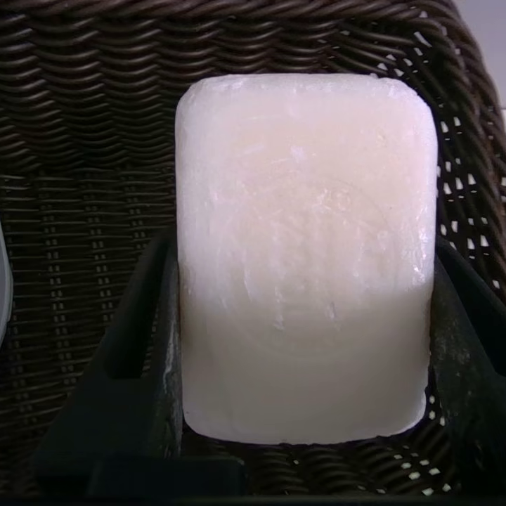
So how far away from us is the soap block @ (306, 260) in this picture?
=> 10.6 cm from the camera.
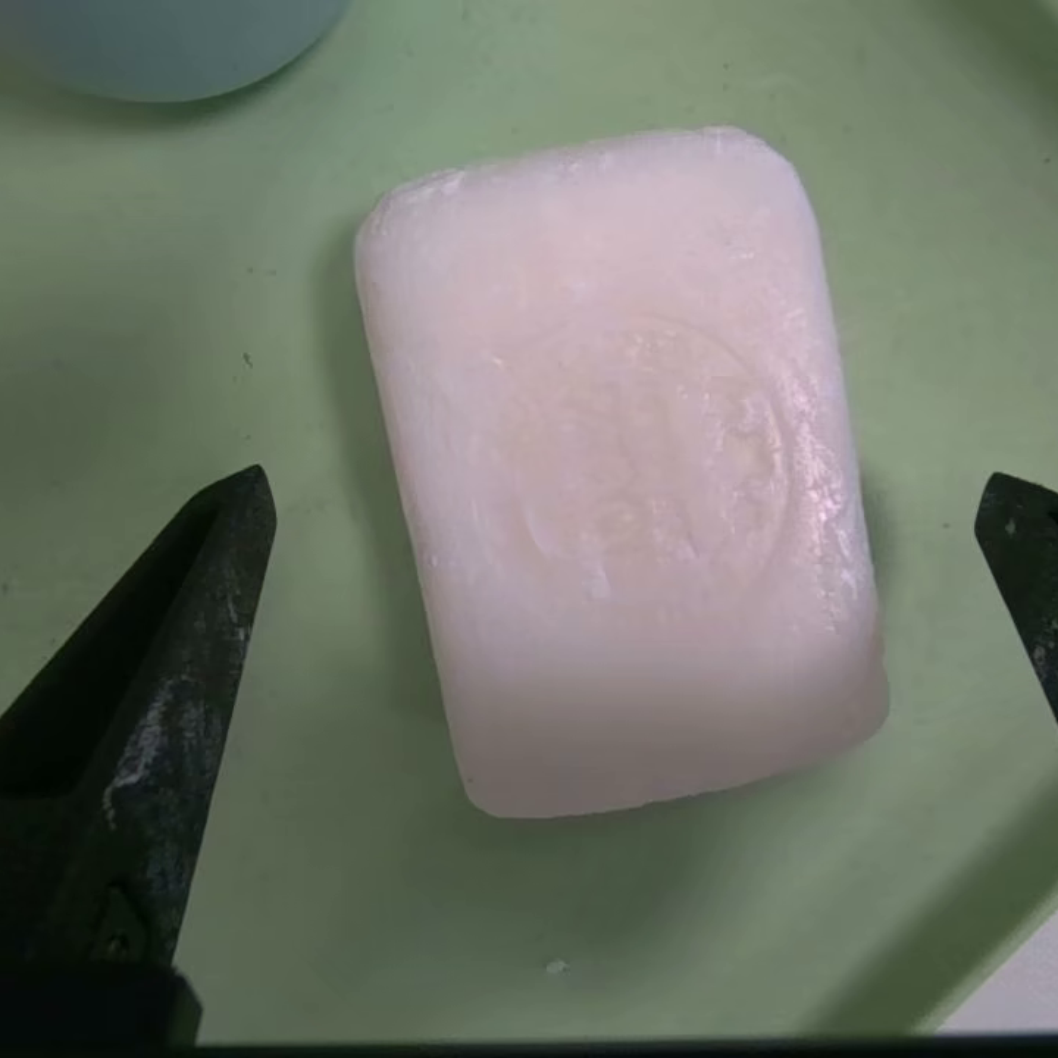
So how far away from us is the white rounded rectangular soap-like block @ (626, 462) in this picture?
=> 12.0 cm from the camera.
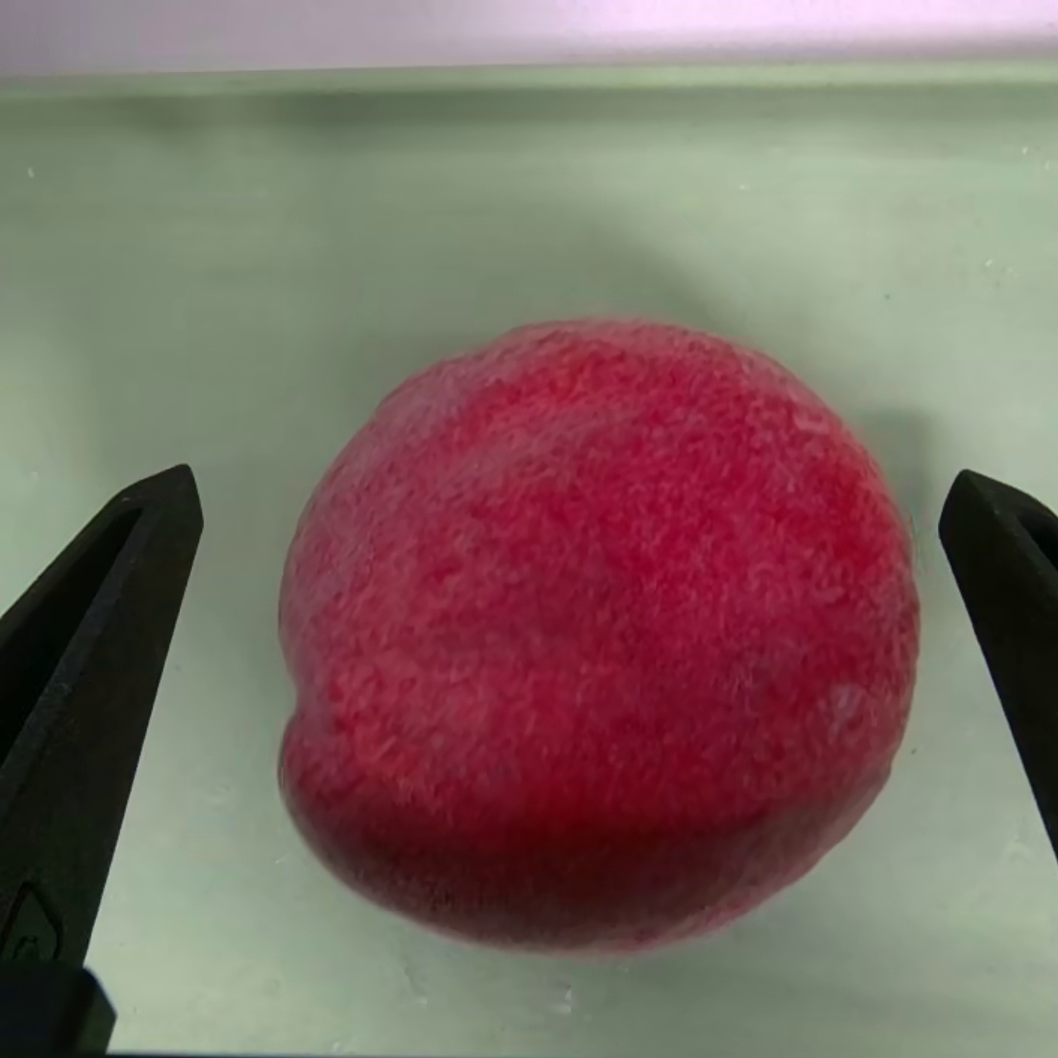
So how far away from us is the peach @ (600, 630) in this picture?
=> 7.8 cm from the camera.
